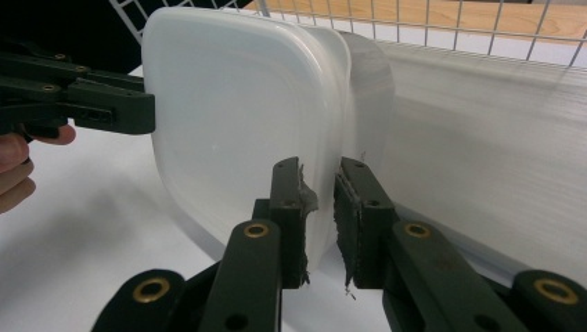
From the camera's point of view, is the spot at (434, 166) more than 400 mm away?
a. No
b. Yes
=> a. No
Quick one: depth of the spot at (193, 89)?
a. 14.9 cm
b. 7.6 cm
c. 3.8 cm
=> a. 14.9 cm
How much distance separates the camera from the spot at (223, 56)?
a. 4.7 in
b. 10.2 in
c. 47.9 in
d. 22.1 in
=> a. 4.7 in
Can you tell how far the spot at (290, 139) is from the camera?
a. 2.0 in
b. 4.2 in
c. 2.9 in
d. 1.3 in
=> b. 4.2 in
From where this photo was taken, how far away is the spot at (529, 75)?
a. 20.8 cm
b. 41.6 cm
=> a. 20.8 cm
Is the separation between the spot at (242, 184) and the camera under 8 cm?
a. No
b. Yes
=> a. No
